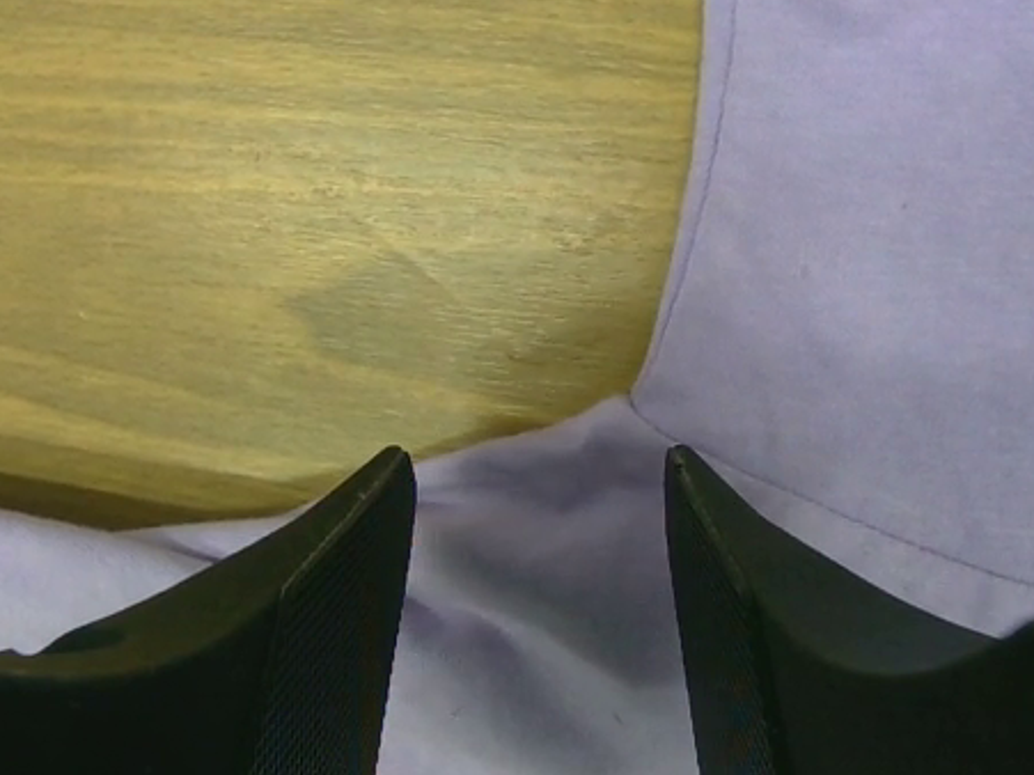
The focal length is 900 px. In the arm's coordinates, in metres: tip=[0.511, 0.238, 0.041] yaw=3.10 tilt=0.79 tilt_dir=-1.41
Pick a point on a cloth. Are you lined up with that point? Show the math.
Cloth: at (980, 319)
Spot straight below the gripper: (557, 443)
Gap right in the picture ≈ 0.073 m
Gap up in the picture ≈ 0.023 m
Picture right, in the arm's axes = (cos(yaw), sin(yaw)) = (cos(3.10), sin(3.10)) = (-0.999, 0.042)
Picture up, in the arm's axes = (-sin(yaw), cos(yaw)) = (-0.042, -0.999)
Move = gap right × picture right + gap up × picture up = 0.073 × (-0.999, 0.042) + 0.023 × (-0.042, -0.999) = (-0.074, -0.020) m
Goal = tip + move = (0.511, 0.238) + (-0.074, -0.020) = (0.437, 0.218) m
Length of the move = √((-0.074)² + (-0.020)²) = 0.077 m
Lined up (within 0.02 m)? 0.077 ≥ 0.02, so no
